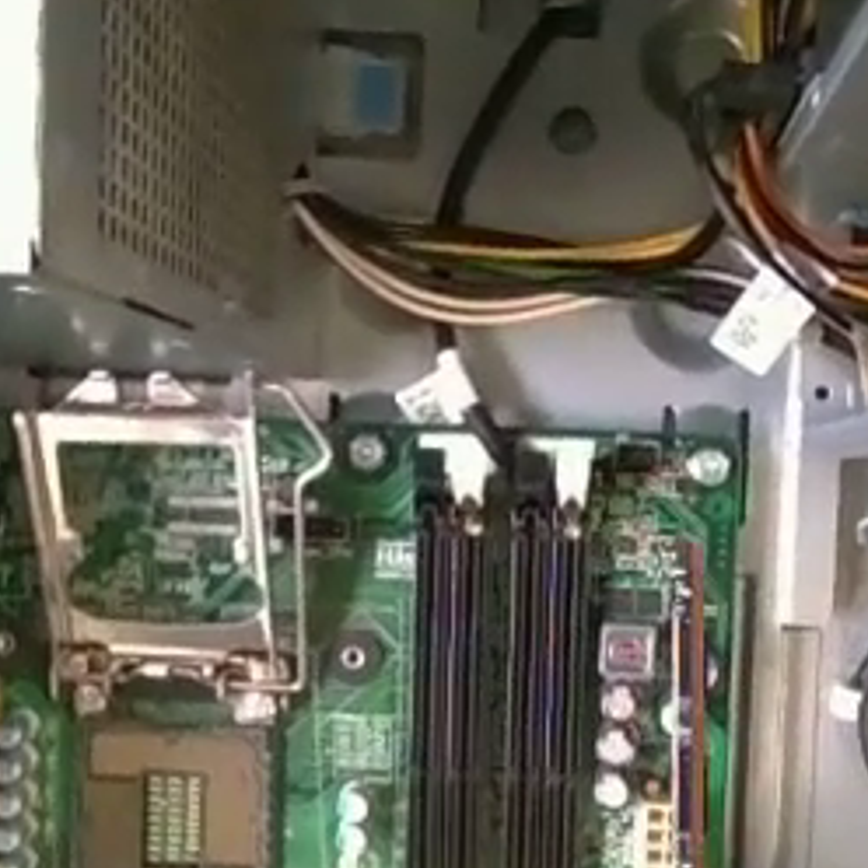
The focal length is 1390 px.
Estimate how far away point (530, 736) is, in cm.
28.7
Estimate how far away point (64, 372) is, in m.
0.281
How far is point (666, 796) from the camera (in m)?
0.287
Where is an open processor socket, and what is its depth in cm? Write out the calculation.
Position in the image: (176, 799)
Opposite edges: (82, 817), (278, 825)
Apparent size = √((278 - 82)² + (825 - 817)²) = 196 px
Real size ≈ 4.2 cm
Distance = focal length · real size / apparent size = 1390 · 4.2 / 196 = 29.8 cm
